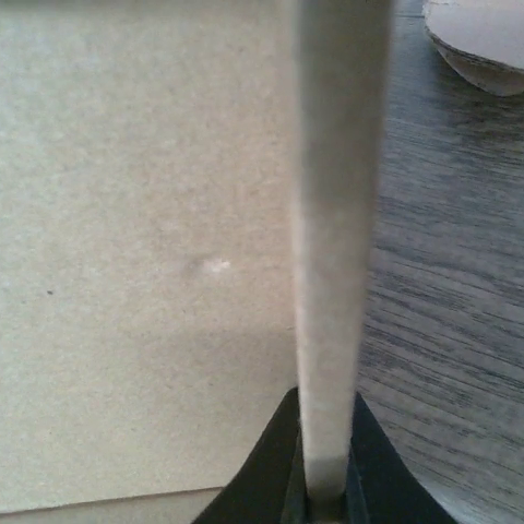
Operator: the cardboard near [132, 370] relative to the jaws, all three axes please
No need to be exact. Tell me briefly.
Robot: 5cm to the left, 0cm up and 1cm forward to get there.
